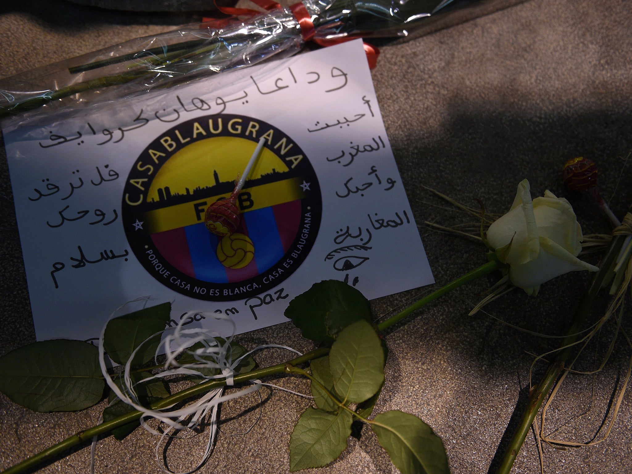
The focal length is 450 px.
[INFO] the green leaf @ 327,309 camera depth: 30.6 cm.
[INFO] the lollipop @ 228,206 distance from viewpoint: 35.6 cm.
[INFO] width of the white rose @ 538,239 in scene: 6.8 cm.
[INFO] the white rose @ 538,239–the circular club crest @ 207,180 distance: 26.0 cm.
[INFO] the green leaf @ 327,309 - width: 4.0 cm.
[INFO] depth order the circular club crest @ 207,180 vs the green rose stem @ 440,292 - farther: The circular club crest.
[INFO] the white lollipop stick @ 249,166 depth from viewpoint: 38.6 cm.
